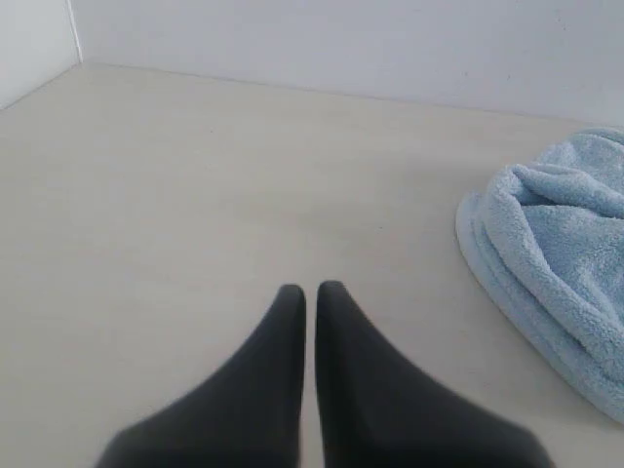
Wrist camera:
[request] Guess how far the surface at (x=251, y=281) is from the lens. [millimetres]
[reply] 367
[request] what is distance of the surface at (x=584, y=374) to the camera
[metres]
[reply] 0.299
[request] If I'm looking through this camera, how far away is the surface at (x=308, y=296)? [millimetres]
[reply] 105
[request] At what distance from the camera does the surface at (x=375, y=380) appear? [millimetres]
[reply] 72
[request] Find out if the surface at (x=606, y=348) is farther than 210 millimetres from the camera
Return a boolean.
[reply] True
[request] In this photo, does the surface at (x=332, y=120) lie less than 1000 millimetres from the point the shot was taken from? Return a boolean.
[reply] True
